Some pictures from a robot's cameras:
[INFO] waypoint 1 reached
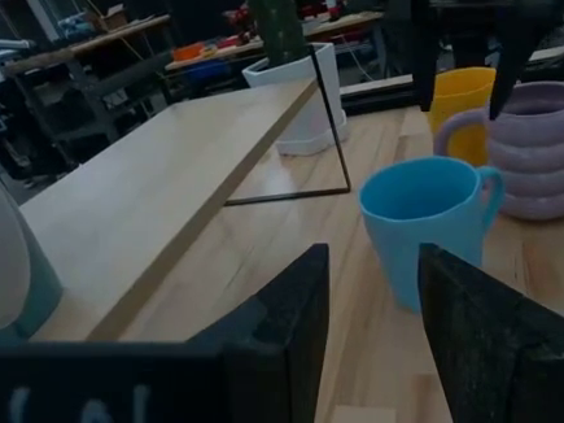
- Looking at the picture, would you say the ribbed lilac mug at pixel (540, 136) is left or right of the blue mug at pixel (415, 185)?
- right
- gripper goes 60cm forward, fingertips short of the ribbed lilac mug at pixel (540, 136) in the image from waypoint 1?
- no
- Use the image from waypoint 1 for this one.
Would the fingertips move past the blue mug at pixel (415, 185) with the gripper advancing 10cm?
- no
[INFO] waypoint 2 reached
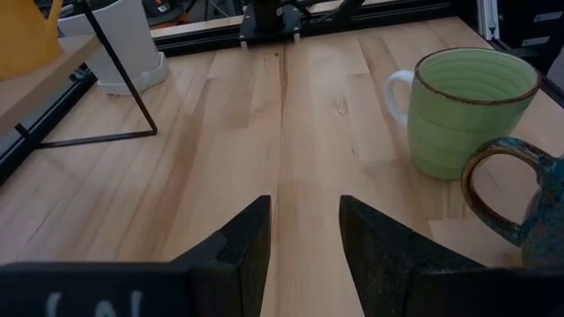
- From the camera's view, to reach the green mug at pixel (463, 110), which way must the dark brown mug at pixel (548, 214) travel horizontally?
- left
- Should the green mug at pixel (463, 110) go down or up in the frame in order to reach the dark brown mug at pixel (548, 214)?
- down
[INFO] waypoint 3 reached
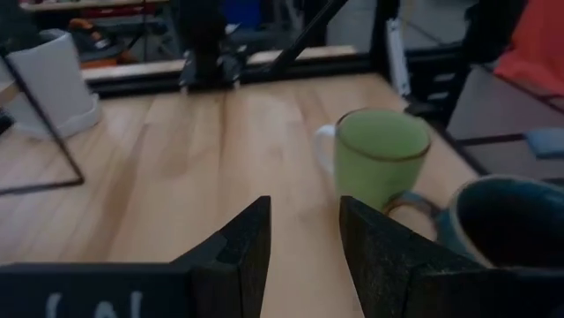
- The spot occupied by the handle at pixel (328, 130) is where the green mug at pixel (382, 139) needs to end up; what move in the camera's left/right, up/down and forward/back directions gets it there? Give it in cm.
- left by 6.0cm, up by 0.9cm, back by 0.2cm
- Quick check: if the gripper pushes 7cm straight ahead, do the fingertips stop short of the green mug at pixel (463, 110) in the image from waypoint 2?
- yes
